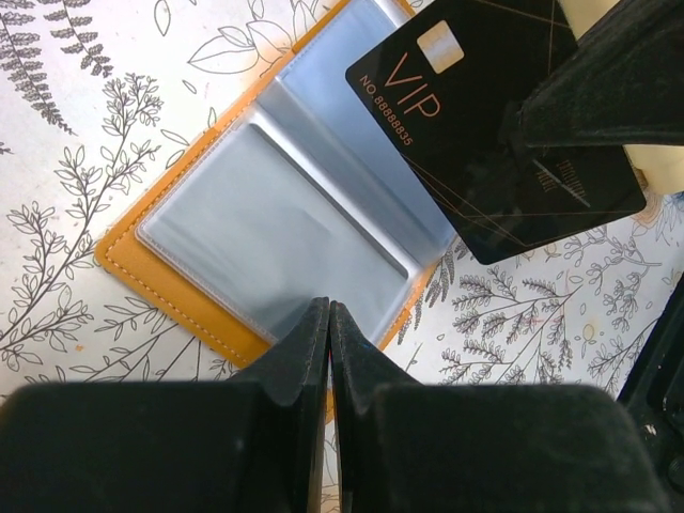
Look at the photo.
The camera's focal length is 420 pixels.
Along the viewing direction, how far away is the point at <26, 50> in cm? About 12.6 cm
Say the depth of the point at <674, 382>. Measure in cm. About 25.6 cm
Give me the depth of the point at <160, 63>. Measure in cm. About 14.2 cm
